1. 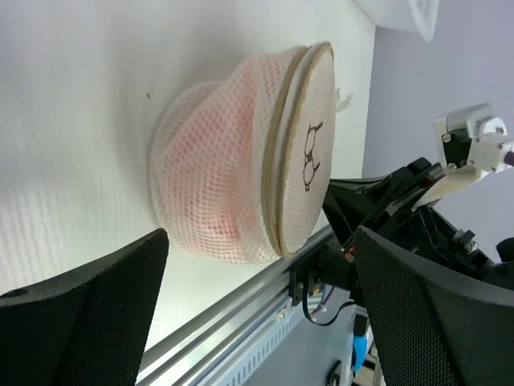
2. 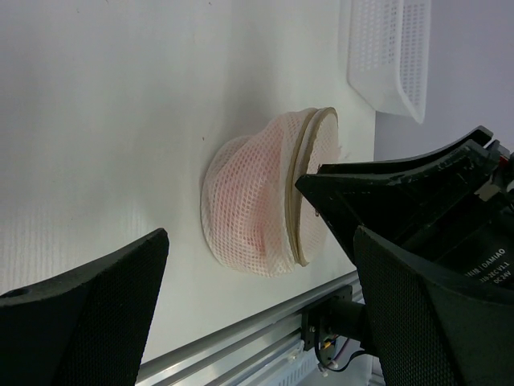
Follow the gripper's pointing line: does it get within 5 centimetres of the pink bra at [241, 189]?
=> Nope
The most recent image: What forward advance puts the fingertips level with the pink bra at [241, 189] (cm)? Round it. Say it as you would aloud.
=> Eleven centimetres
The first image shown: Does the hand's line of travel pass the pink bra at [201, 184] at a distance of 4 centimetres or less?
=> Nope
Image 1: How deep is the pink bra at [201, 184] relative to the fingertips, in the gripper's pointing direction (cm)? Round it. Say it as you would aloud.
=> Six centimetres
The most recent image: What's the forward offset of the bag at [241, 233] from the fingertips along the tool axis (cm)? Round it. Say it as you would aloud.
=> Eight centimetres
